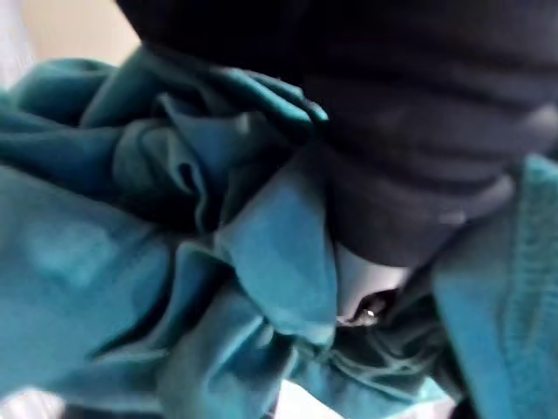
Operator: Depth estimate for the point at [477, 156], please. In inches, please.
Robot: 2 in
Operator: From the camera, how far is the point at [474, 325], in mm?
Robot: 73 mm
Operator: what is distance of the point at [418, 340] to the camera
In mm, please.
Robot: 90 mm
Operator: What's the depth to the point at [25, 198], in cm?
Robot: 7 cm
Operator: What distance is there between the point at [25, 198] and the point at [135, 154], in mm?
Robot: 28 mm
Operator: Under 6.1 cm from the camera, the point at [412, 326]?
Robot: no
